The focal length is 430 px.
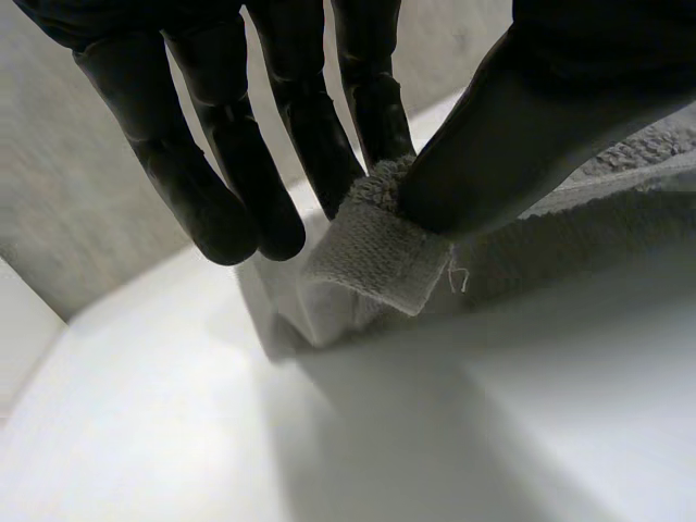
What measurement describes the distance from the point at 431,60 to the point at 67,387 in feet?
2.303

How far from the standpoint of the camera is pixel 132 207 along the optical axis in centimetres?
64.1

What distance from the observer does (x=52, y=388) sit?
461 mm

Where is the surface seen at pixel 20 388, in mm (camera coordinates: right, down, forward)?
(-387, 146, 498)

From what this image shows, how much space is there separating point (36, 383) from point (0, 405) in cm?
4.2

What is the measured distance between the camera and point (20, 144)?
57.2 centimetres

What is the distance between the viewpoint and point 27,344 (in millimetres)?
557

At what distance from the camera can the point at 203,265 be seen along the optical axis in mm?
556

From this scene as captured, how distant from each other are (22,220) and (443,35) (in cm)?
71.1

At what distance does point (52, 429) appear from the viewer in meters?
0.382

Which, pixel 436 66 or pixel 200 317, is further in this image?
pixel 436 66

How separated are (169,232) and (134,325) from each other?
21.3 centimetres

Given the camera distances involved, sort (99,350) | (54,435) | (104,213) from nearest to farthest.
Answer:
(54,435), (99,350), (104,213)

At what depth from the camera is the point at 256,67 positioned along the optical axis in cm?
63.4

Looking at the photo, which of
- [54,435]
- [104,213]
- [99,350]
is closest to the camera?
[54,435]

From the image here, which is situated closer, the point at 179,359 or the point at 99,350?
the point at 179,359

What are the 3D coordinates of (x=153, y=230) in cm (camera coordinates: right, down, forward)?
(-30.4, -5.4, 66.2)

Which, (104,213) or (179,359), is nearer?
(179,359)

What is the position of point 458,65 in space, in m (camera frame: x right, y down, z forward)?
(0.191, -0.347, 0.740)

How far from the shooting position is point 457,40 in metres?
0.726

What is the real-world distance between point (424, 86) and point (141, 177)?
1.585 ft

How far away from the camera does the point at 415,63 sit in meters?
0.715

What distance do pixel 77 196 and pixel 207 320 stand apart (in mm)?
355
